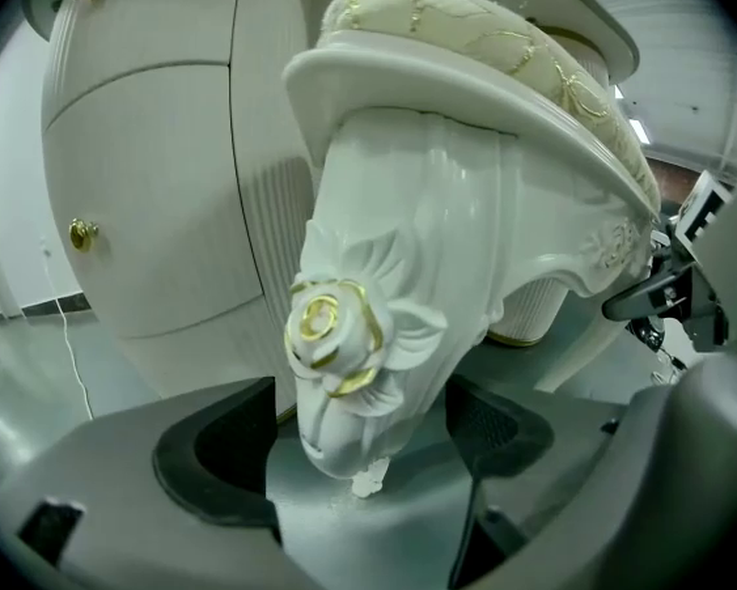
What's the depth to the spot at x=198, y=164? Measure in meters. It's roughly 0.109 m from the lens.
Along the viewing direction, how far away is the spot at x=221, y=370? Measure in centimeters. Maybe 19.8 cm.
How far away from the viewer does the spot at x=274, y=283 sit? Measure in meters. Estimated at 0.210 m.
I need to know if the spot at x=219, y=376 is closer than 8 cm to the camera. no
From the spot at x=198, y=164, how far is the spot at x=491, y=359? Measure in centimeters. Around 61.7 cm, point to point.
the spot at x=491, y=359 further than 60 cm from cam no
